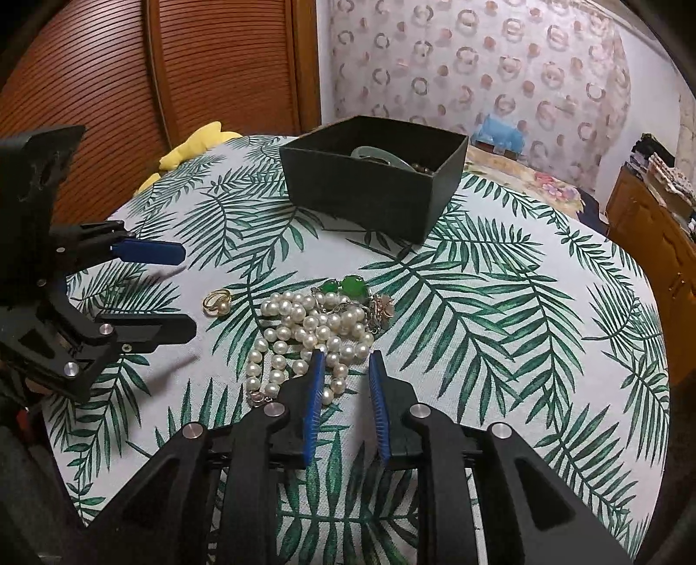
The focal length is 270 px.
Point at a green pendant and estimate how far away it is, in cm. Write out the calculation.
Position in the image: (353, 285)
Opposite edges: (340, 284), (367, 290)
Span in the image = sqrt((367 - 340)^2 + (290 - 284)^2) = 28 px
Actual span ≈ 1.6 cm
Depth = focal length * actual span / span in the image = 270 * 1.6 / 28 = 15.4 cm
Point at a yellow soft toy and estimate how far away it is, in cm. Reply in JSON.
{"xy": [209, 136], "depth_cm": 57.7}
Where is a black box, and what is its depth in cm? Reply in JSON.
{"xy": [387, 199], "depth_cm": 17.3}
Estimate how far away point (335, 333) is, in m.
0.136
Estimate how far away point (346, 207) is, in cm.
20.0
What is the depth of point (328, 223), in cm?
21.0
